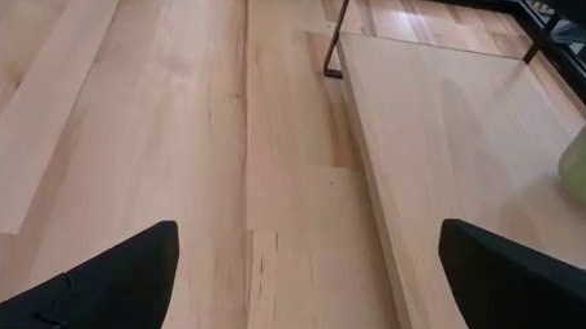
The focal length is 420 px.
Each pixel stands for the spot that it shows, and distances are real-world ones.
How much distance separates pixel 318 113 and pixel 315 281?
0.543ft

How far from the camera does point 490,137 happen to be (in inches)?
13.18

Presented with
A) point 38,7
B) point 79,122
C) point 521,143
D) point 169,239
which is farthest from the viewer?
point 38,7

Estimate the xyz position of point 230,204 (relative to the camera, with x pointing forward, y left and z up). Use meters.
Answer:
(0.294, 0.044, -0.028)

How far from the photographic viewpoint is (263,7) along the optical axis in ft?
1.62

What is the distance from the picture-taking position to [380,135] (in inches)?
12.13

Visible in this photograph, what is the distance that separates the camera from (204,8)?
1.523ft

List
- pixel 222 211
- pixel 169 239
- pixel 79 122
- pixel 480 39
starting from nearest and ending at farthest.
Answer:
pixel 169 239
pixel 222 211
pixel 79 122
pixel 480 39

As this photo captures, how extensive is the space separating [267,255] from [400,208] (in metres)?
0.09

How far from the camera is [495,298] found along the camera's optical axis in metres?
0.09

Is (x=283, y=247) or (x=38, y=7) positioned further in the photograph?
(x=38, y=7)

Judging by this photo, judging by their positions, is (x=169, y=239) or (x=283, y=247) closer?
(x=169, y=239)

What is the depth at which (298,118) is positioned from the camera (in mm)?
371

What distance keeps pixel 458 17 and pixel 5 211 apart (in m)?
0.57

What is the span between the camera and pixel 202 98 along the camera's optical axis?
363 mm

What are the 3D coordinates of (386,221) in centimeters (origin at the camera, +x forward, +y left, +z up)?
(25.6, -5.6, -3.5)

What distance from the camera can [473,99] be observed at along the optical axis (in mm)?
365

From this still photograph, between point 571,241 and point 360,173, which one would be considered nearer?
point 571,241

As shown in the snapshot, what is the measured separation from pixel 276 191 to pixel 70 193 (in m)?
0.14

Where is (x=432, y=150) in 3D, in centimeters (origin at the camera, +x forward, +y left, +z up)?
(30.9, -10.0, 1.0)

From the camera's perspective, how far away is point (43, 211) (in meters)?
0.26

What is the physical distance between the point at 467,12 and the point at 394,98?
353 millimetres

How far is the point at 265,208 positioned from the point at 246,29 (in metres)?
0.24
